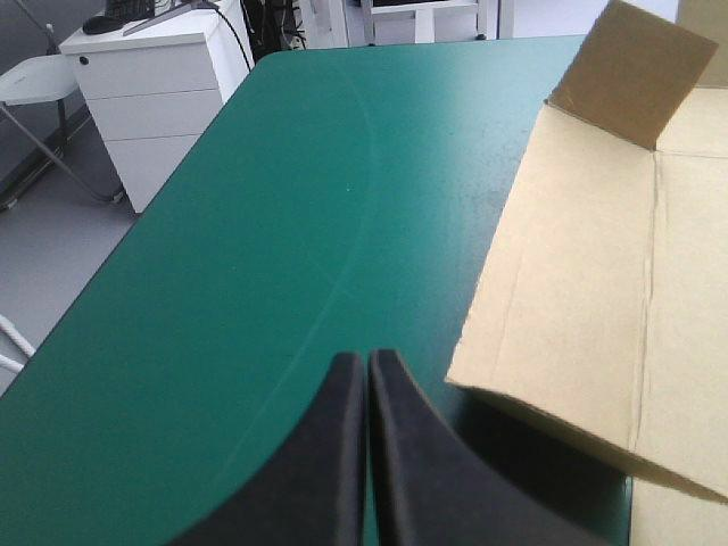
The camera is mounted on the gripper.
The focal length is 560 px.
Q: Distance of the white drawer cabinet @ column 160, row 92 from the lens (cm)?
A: 171.6 cm
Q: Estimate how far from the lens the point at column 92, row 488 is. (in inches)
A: 11.6 in
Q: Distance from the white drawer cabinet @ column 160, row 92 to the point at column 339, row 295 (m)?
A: 1.537 m
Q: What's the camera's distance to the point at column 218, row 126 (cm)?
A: 60.5 cm
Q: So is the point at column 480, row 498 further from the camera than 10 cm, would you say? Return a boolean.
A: false
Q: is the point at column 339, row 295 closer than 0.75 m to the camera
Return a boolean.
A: true
